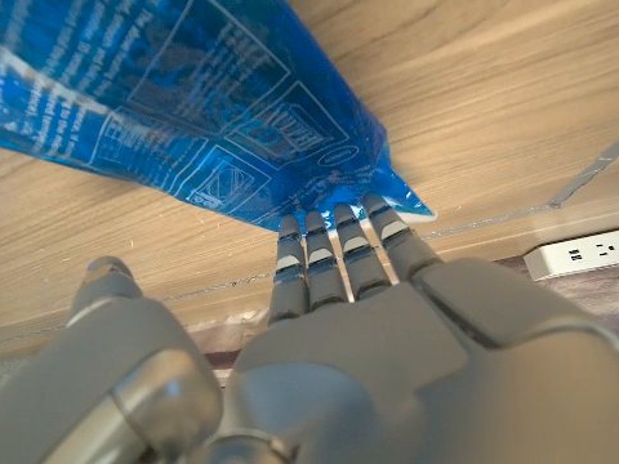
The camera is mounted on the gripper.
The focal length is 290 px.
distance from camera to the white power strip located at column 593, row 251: 17.5 in
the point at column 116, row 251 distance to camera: 9.3 in
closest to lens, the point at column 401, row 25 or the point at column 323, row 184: the point at column 401, row 25
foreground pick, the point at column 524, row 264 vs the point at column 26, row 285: the point at column 26, row 285
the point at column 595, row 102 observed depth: 6.2 in
